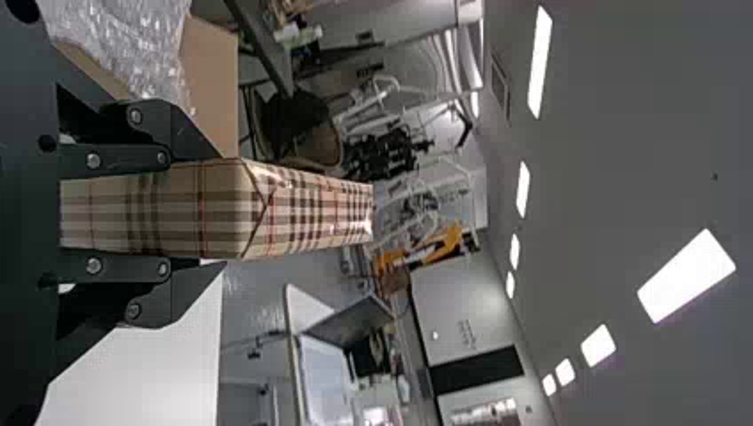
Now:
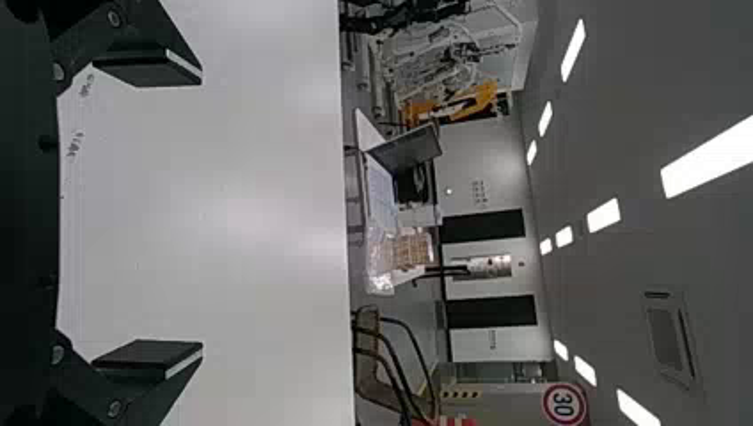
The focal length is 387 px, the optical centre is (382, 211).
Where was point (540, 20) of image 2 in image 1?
[488, 166]
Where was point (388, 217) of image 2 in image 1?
[337, 405]
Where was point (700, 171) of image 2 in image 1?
[675, 290]
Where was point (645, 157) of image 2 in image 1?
[618, 280]
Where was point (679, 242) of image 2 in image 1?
[685, 370]
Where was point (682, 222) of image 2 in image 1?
[679, 347]
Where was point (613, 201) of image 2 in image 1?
[602, 327]
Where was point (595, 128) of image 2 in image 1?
[563, 256]
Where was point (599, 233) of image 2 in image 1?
[598, 366]
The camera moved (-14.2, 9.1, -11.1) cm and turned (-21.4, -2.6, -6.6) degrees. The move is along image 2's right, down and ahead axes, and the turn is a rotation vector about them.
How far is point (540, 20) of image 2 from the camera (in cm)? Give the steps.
Same point in image 1: (488, 166)
Lens distortion: small
Without the rotation = (488, 166) rotated by (21.4, 2.6, 6.6) degrees = (535, 20)
Disparity in x = 535 − 540 = -5 px, too small to triangulate
Estimated depth ≈ 706.7 cm
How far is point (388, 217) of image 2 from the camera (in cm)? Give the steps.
Same point in image 1: (337, 405)
Lens distortion: small
Without the rotation = (337, 405) rotated by (21.4, 2.6, 6.6) degrees = (347, 242)
Disparity in x = 347 − 388 = -41 px
Pixels from centre = 347 − 382 = -35 px
Depth = (focal length × move right − pixels from centre × move ahead) / disparity = (387 × (-14.2) − (-35) × (-11.1)) / (-41) = (-5495.4 − 388.5) / (-41) = -5883.9 / (-41) = 143.5 cm
